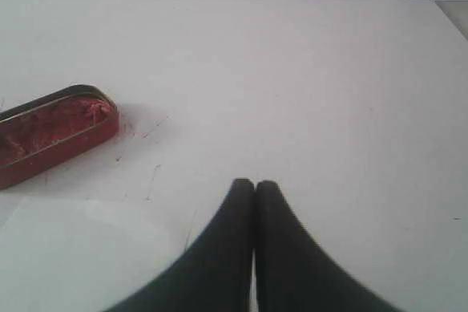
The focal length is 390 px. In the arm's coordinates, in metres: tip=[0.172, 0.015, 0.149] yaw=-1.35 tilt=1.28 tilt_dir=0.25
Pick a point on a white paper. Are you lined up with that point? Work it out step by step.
White paper: at (72, 256)
Going straight down, the gripper lands: below the picture
Offset right in the picture ≈ -0.139 m
Offset up in the picture ≈ 0.084 m
Picture right, in the arm's axes = (cos(yaw), sin(yaw)) = (cos(-1.35), sin(-1.35)) = (0.219, -0.976)
Picture up, in the arm's axes = (-sin(yaw), cos(yaw)) = (0.976, 0.219)
Move = offset right × picture right + offset up × picture up = -0.139 × (0.219, -0.976) + 0.084 × (0.976, 0.219) = (0.052, 0.154) m
New position = tip + move = (0.172, 0.015) + (0.052, 0.154) = (0.224, 0.169) m
Distance to move = √(0.052² + 0.154²) = 0.163 m
Lined up (within 0.02 m)? 0.163 ≥ 0.02, so no
